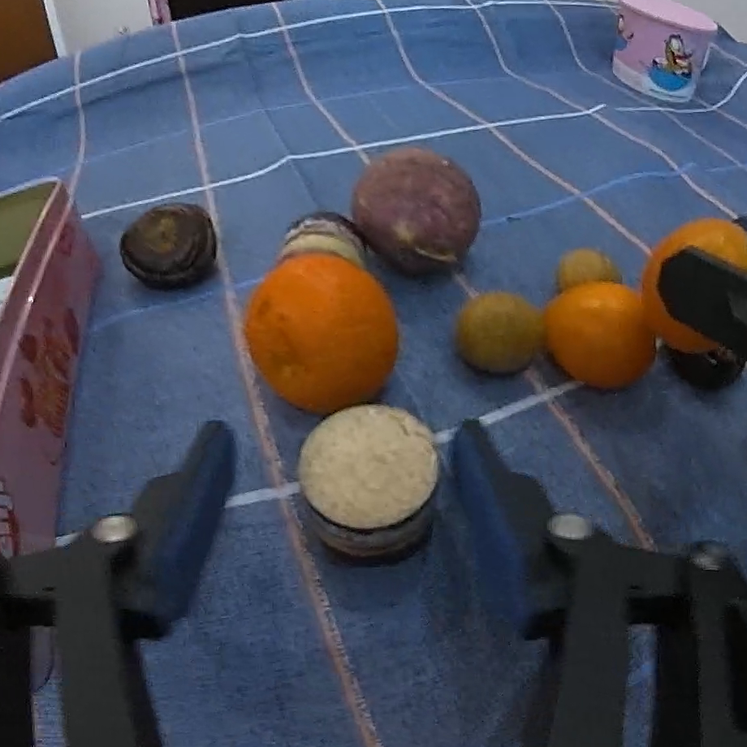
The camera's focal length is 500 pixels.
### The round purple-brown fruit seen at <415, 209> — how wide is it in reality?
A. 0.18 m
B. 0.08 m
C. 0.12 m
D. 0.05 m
D. 0.05 m

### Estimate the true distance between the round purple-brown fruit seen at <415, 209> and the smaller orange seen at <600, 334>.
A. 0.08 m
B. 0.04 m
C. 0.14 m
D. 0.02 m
A. 0.08 m

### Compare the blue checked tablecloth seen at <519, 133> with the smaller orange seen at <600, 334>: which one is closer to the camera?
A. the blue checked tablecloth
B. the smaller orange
B. the smaller orange

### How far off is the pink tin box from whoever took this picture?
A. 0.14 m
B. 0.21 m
A. 0.14 m

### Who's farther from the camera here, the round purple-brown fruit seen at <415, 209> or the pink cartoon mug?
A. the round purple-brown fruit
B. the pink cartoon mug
B. the pink cartoon mug

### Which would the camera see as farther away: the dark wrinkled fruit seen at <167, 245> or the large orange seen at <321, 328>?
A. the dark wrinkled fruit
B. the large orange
A. the dark wrinkled fruit

